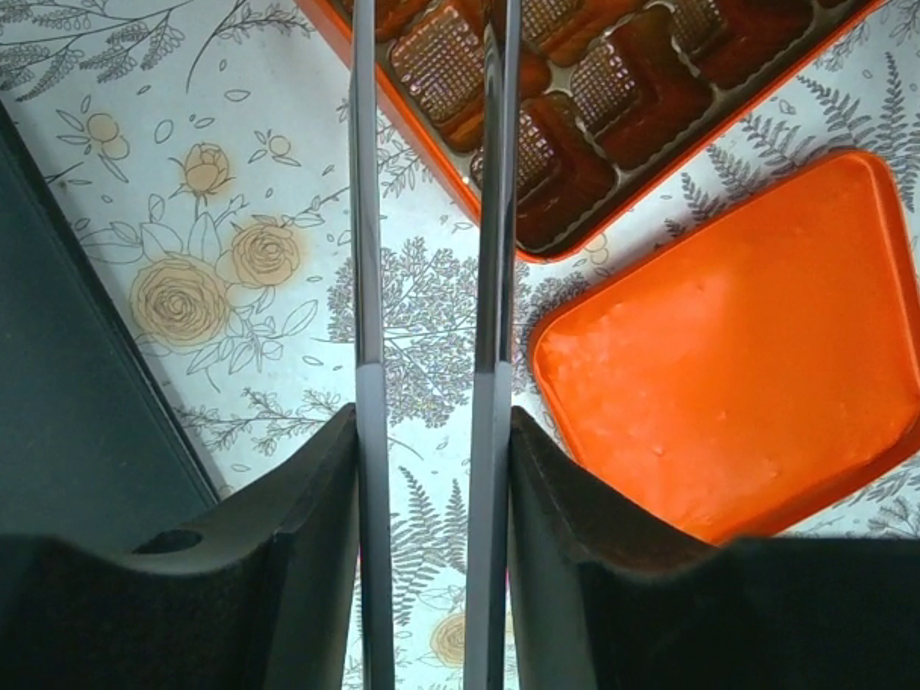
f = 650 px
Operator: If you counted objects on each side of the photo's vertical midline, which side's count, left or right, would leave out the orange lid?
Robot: left
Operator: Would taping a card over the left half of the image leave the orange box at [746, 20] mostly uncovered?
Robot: yes
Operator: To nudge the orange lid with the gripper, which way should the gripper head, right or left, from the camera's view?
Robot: right
